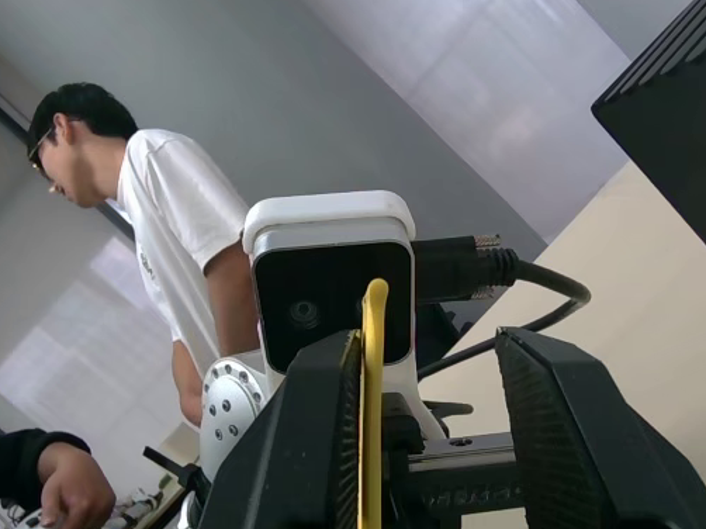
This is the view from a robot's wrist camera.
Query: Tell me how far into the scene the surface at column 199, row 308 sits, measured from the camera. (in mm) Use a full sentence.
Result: The distance between the lens and the surface at column 199, row 308 is 1116 millimeters.
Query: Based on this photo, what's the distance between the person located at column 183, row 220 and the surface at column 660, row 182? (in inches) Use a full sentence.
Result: Measured point to point, the person located at column 183, row 220 and the surface at column 660, row 182 are 39.8 inches apart.
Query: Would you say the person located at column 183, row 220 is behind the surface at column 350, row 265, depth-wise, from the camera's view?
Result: Yes.
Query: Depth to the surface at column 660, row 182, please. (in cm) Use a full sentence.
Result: Relative to the camera, the surface at column 660, row 182 sits at a depth of 16.1 centimeters.
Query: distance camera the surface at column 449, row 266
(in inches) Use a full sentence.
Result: Along the camera's viewing axis, the surface at column 449, row 266 is 6.7 inches out.
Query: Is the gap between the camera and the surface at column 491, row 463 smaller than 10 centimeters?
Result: No.
